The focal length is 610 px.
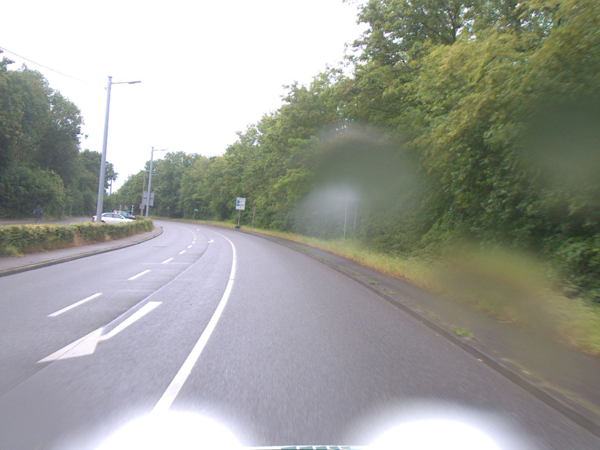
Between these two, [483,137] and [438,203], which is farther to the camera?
[438,203]

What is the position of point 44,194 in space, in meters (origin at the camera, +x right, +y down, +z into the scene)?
(-30.90, -3.48, 73.04)

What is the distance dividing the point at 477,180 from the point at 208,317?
8.02 metres

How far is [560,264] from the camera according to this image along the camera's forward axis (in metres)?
11.9

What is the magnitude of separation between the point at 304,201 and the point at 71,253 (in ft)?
85.2

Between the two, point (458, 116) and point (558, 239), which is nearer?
point (558, 239)

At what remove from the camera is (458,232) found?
17.8 metres

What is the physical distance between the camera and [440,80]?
18.5 metres

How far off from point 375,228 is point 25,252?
56.3ft

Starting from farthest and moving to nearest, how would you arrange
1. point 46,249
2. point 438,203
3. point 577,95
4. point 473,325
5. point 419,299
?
point 46,249
point 438,203
point 419,299
point 577,95
point 473,325

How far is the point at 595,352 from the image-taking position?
7.07 meters

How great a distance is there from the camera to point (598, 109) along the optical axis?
33.4 ft

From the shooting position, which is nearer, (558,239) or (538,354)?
(538,354)

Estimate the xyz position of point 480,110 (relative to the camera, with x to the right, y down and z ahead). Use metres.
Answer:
(4.12, -2.48, 13.82)

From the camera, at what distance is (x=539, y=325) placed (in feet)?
28.5

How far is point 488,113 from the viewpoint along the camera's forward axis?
1416 centimetres

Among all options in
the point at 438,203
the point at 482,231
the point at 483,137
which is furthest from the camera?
the point at 438,203

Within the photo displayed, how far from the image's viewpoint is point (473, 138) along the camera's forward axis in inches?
573

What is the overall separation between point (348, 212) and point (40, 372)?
33.3 m

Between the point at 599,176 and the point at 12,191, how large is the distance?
71.5 m

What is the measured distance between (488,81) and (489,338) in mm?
7739

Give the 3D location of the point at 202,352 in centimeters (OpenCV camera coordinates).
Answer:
(-116, 144, 717)

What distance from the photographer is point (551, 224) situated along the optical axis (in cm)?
1390
